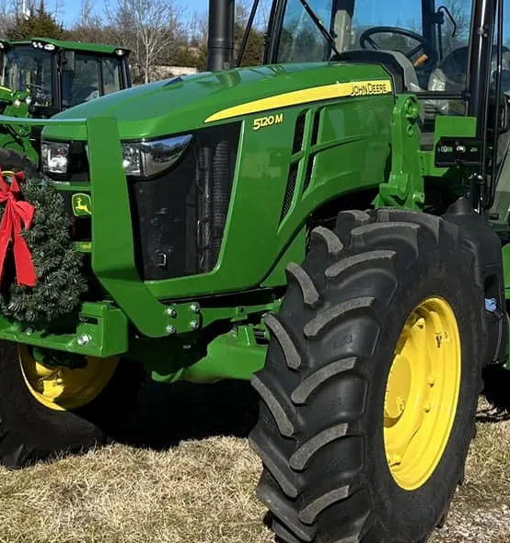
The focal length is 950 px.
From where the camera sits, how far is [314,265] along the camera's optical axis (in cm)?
316

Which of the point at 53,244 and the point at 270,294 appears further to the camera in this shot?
the point at 270,294

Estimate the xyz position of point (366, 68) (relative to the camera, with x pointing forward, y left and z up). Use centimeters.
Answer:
(383, -46, 83)

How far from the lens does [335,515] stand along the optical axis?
2978mm

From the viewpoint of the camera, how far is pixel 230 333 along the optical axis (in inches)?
141

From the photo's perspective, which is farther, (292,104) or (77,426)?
(77,426)

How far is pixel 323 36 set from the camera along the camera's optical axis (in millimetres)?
4384

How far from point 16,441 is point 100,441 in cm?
51

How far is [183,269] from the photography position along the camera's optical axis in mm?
3275

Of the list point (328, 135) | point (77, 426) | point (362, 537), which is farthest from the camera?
point (77, 426)

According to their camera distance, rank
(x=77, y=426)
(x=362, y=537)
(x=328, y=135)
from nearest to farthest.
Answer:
(x=362, y=537) → (x=328, y=135) → (x=77, y=426)

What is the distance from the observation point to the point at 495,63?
157 inches

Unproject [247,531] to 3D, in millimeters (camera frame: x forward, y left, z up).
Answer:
(3497, 26, -940)

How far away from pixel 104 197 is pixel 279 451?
96cm

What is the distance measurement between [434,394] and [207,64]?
1840 millimetres

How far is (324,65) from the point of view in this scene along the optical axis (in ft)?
12.5

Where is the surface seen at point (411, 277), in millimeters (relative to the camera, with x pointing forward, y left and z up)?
(3138, -523, -20)

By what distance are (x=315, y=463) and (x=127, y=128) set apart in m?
1.23

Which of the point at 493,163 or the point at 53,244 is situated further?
the point at 493,163

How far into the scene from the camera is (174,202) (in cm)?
320

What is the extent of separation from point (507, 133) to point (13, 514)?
8.52ft

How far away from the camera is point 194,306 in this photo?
3.33 m

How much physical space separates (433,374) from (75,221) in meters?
1.41
